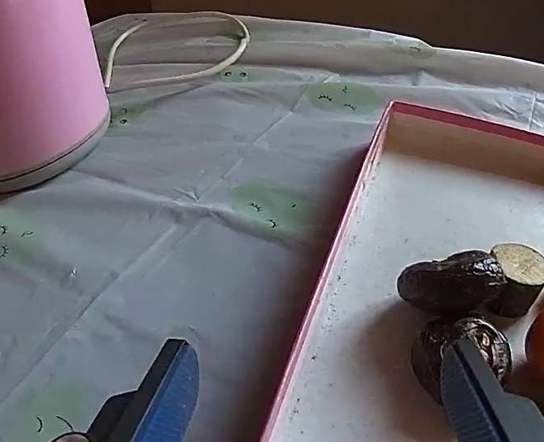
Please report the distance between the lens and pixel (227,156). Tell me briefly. Its depth is about 13.5 in.
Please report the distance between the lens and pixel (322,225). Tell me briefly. Its depth is about 11.1 in.
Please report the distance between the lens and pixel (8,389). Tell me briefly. Its depth is about 8.0 in.
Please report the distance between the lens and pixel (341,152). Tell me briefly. Its depth is about 13.4 in.
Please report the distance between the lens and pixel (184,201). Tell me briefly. Its depth is about 12.1 in.
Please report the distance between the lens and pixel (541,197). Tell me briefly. Its depth is about 11.9 in.
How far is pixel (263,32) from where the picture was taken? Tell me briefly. I'd say 20.5 in.
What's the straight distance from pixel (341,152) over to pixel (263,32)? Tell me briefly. Close to 9.7 in.
